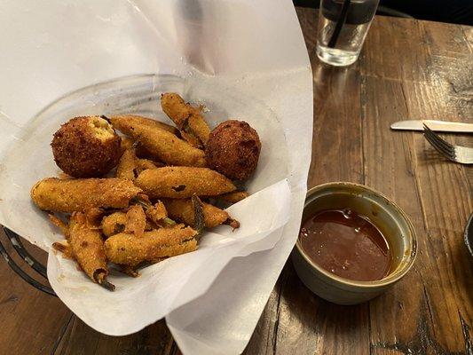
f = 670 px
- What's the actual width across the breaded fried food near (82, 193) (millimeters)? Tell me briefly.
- The breaded fried food near (82, 193) is roughly 22 millimeters across.
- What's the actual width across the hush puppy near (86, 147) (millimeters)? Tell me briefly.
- The hush puppy near (86, 147) is roughly 47 millimeters across.
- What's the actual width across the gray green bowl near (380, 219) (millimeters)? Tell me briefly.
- The gray green bowl near (380, 219) is roughly 82 millimeters across.
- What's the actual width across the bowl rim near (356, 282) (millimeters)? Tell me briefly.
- The bowl rim near (356, 282) is roughly 83 millimeters across.
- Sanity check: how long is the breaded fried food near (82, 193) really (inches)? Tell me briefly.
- Along its longest axis, the breaded fried food near (82, 193) measures 2.9 inches.
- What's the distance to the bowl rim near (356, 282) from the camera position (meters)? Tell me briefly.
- The bowl rim near (356, 282) appears at a camera distance of 0.431 meters.
